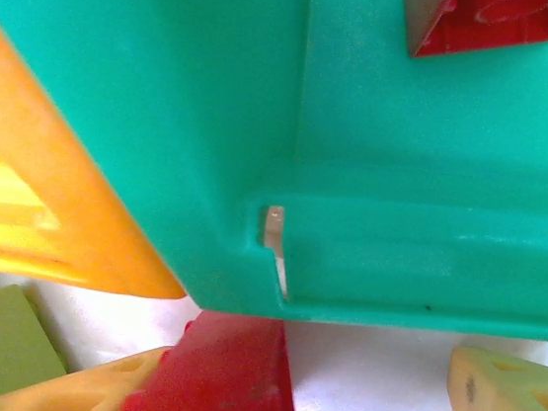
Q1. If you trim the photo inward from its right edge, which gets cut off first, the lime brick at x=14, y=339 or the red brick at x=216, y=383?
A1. the red brick

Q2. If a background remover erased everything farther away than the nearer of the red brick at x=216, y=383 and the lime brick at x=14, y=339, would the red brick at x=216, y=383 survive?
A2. yes

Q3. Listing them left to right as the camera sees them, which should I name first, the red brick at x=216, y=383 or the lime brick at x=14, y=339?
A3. the lime brick

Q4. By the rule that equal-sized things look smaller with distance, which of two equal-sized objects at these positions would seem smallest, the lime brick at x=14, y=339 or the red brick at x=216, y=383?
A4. the lime brick

